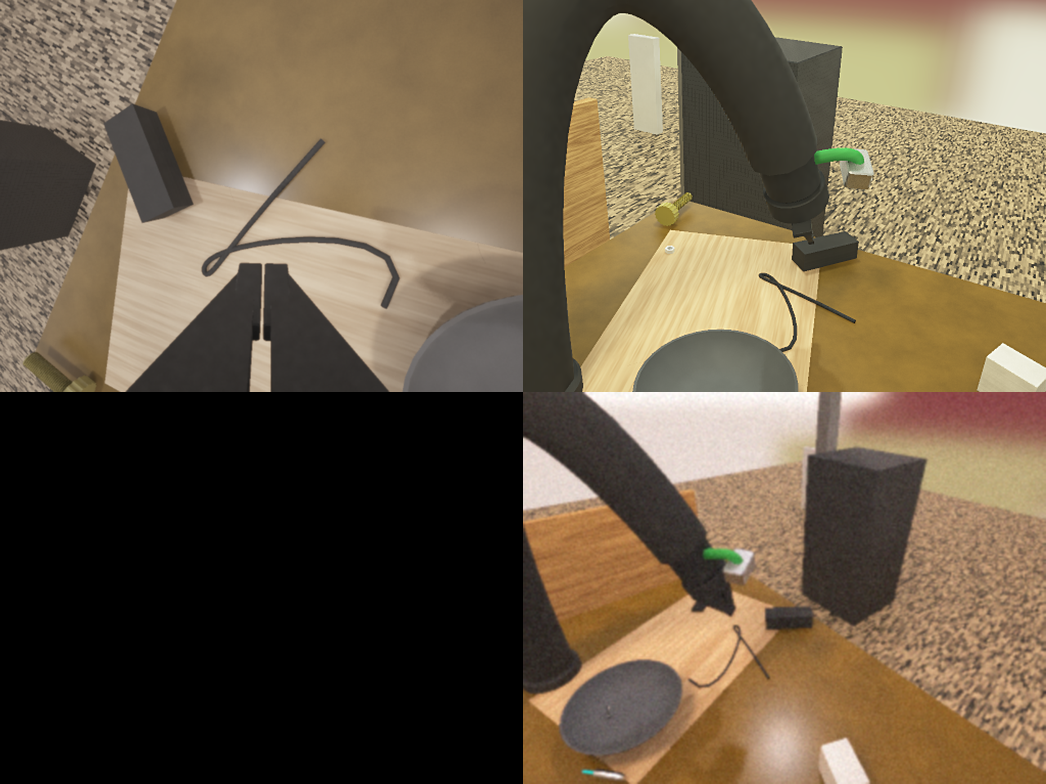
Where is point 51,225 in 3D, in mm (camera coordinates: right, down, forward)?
(-1164, 165, 1416)

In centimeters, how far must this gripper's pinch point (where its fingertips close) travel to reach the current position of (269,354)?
17.4

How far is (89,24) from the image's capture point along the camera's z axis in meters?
1.410

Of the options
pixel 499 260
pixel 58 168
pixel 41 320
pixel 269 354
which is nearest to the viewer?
pixel 499 260

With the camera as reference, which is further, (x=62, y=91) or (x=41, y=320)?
(x=41, y=320)

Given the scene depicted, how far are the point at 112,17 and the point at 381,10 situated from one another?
167.6cm

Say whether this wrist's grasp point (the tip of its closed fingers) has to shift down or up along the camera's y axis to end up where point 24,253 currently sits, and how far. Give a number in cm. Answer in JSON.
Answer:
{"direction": "down", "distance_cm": 35.3}

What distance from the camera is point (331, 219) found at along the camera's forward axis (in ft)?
0.683

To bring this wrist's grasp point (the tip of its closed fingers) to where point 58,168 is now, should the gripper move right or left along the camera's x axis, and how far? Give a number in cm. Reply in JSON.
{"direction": "left", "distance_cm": 101.4}

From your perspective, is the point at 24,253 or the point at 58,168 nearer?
the point at 58,168

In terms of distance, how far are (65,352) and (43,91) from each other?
183.2 centimetres

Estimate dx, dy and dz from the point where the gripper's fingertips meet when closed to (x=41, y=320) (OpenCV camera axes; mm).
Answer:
(-1456, 794, 1591)

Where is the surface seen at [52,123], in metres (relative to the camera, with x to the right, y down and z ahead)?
(-1.259, -0.436, 1.544)

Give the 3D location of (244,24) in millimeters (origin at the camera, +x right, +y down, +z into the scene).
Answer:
(-14, -147, 220)

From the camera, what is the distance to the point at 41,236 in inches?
55.10

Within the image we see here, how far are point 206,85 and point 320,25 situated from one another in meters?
0.107

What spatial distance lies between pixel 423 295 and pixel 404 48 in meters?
0.182

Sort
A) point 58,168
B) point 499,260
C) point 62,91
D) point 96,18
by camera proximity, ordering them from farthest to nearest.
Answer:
point 62,91, point 96,18, point 58,168, point 499,260

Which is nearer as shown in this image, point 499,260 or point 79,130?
point 499,260

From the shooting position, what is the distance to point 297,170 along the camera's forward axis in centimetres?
20.9

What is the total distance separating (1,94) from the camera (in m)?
1.668

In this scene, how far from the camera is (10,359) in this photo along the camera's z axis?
1.818 m

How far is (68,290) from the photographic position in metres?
0.307

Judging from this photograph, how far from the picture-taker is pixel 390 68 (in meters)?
0.189

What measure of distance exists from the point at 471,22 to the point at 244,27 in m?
0.166

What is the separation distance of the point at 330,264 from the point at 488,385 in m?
0.131

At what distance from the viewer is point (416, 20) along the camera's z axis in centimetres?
18.2
